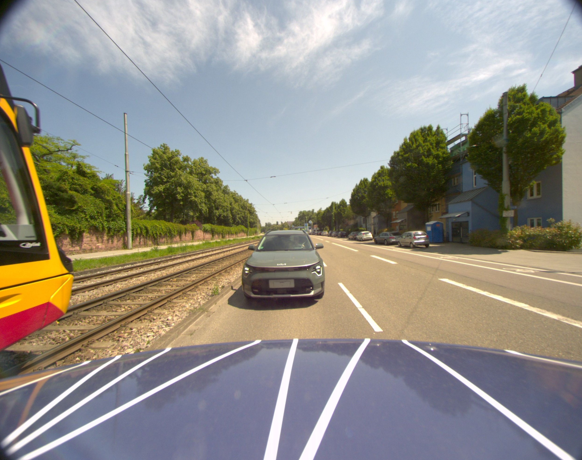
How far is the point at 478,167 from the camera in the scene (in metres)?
16.4

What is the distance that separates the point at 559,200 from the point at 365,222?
41280 millimetres

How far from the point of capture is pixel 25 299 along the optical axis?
2.33 metres

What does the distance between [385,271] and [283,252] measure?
4.10 m

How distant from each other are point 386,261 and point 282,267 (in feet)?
25.5

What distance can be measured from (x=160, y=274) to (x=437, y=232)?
77.4ft

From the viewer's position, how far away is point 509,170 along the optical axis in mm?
14206

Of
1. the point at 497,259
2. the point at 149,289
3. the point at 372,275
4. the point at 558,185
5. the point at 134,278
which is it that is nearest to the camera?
the point at 149,289

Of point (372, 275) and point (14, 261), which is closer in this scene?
point (14, 261)

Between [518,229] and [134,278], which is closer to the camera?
[134,278]

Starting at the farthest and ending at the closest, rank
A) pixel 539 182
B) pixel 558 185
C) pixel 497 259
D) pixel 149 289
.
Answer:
1. pixel 539 182
2. pixel 558 185
3. pixel 497 259
4. pixel 149 289

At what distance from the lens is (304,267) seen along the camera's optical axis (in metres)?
4.33

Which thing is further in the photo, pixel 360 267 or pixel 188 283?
pixel 360 267

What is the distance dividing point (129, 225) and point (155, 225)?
398cm

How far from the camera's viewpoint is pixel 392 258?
1175 cm

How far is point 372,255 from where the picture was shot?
1288 centimetres

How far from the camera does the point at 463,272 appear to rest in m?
7.82

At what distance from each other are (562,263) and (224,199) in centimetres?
4699

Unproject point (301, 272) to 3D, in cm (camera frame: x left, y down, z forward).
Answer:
(-20, 83, 413)

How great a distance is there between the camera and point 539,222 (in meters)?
15.5

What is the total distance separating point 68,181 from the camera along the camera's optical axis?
1490 cm

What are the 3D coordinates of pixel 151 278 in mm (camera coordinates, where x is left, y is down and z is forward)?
(5596, 1949, 8662)

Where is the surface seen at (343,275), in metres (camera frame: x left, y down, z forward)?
(-1.94, 1.66, 7.67)
